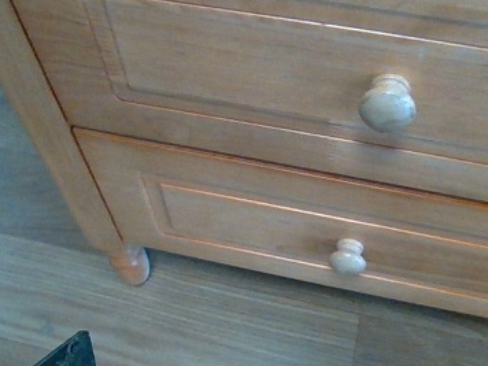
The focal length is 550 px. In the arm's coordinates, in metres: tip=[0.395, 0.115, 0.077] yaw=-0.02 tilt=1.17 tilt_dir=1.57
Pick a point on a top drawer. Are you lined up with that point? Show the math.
Top drawer: at (239, 52)
Where the gripper would land if lowered vertically: below the picture
Error right in the picture: about -0.023 m
Error up in the picture: about 0.173 m
Picture right, in the arm's axes = (cos(yaw), sin(yaw)) = (cos(-0.02), sin(-0.02)) = (1.000, -0.020)
Picture up, in the arm's axes = (-sin(yaw), cos(yaw)) = (0.020, 1.000)
Move = error right * picture right + error up * picture up = -0.023 * (1.000, -0.020) + 0.173 * (0.020, 1.000) = (-0.020, 0.173) m
New position = tip + move = (0.395, 0.115) + (-0.020, 0.173) = (0.375, 0.288) m
Length of the move = sqrt((-0.020)^2 + 0.173^2) = 0.174 m
Lined up (within 0.02 m)? 0.174 >= 0.02, so no
